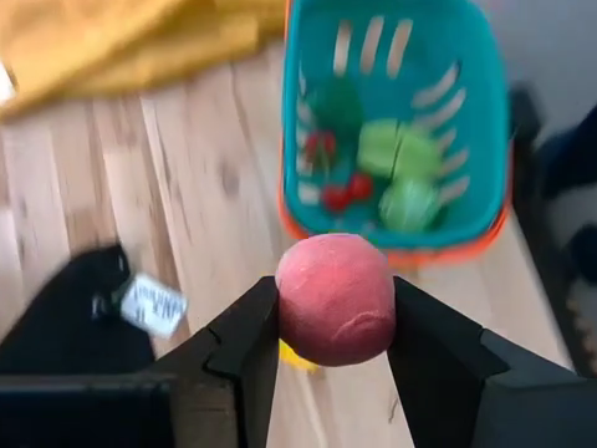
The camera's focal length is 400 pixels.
1. What's the camera's distance to the spot at pixel x=582, y=30? Answer in a sentence.
That's 148 centimetres.
2. How far does the camera sit from the tupperware at x=312, y=162? Tell me briefly.
Depth: 37 centimetres.
3. Tell me which of the pink-red ball at x=336, y=293 and the spot at pixel x=121, y=171 sits nearer to the lens. Answer in a sentence.
The pink-red ball at x=336, y=293 sits closer.
4. More than 27 centimetres between the camera and the spot at pixel x=360, y=382? True or false?
True.
5. how far is it the tupperware at x=312, y=162 to the spot at pixel x=582, y=30
Tell me briefly.
Just about 167 centimetres.
